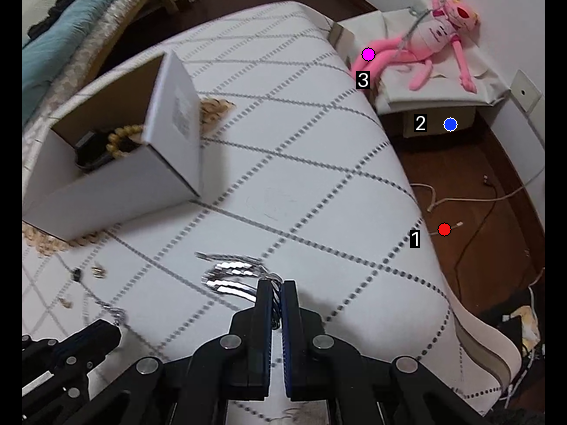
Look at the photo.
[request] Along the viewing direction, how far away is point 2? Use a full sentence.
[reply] The depth of point 2 is 56.6 centimetres.
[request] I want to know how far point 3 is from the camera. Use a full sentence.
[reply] The camera sees point 3 at a depth of 55.7 centimetres.
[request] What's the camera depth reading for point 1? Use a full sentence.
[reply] Seen from the camera, point 1 lies at a depth of 56.5 centimetres.
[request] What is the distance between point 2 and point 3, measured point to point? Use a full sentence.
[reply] As the crow flies, point 2 to point 3 is 27.1 centimetres.
